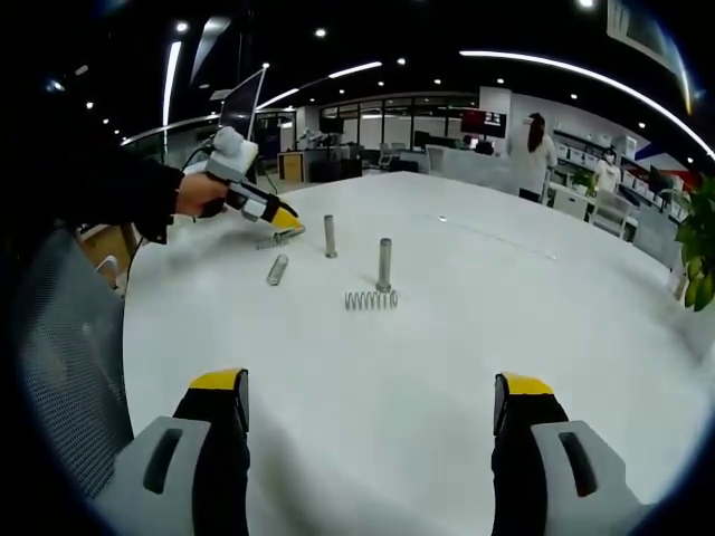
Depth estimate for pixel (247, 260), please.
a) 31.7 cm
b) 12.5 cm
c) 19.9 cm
a) 31.7 cm
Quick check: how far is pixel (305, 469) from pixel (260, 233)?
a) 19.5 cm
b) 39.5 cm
b) 39.5 cm
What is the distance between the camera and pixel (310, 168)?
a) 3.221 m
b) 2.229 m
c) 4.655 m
c) 4.655 m
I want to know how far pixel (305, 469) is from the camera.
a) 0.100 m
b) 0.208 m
a) 0.100 m
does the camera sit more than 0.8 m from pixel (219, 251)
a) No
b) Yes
a) No
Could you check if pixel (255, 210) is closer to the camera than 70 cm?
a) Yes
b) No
a) Yes
